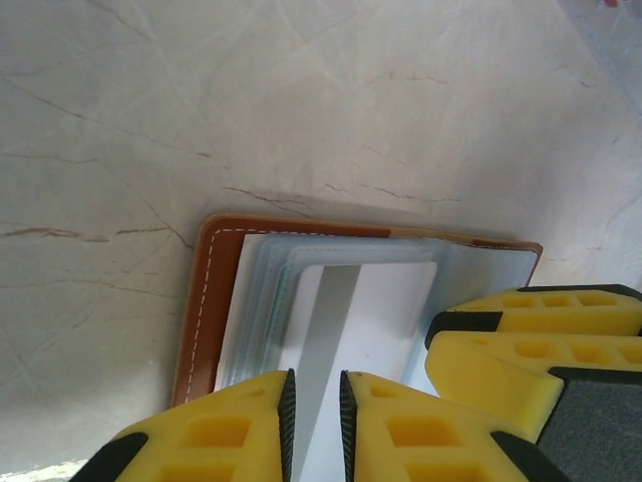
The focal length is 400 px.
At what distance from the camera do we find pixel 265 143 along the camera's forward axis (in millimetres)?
90

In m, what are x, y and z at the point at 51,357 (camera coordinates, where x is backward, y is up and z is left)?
(-0.080, -0.024, 0.054)

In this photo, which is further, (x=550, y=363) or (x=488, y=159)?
(x=488, y=159)

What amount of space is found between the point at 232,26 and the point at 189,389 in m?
0.08

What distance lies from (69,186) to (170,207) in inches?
0.73

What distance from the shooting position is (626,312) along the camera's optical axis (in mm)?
118

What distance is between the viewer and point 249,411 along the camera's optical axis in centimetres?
7.0

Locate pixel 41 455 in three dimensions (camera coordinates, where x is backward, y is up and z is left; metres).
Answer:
(-0.086, -0.047, 0.061)

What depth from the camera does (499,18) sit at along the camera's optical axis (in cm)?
11.8

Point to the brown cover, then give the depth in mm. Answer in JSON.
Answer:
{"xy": [207, 302], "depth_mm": 88}

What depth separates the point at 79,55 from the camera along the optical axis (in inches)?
2.55

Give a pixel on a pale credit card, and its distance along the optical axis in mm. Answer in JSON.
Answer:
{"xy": [387, 305], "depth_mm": 119}

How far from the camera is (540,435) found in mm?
94

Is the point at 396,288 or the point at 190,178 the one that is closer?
the point at 190,178

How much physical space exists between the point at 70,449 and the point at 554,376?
0.11 m

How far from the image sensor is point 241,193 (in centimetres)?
9.1

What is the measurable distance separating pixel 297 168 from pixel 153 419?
0.202ft

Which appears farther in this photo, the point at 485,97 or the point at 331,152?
the point at 485,97

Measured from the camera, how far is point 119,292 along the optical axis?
0.08 metres
